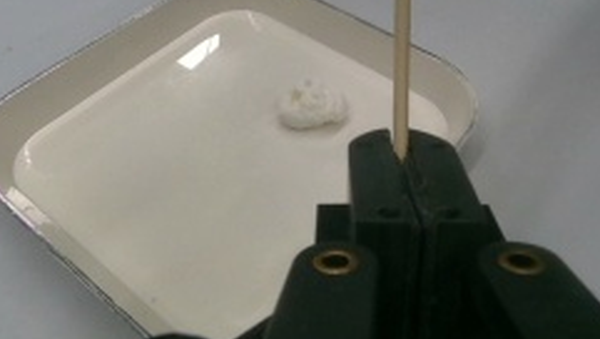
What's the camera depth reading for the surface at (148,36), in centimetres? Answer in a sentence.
The depth is 24.4 centimetres.
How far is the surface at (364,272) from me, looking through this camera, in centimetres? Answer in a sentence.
Its depth is about 7.2 centimetres.
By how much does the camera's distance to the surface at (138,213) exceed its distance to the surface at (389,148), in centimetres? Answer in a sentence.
My estimate is 8.7 centimetres.
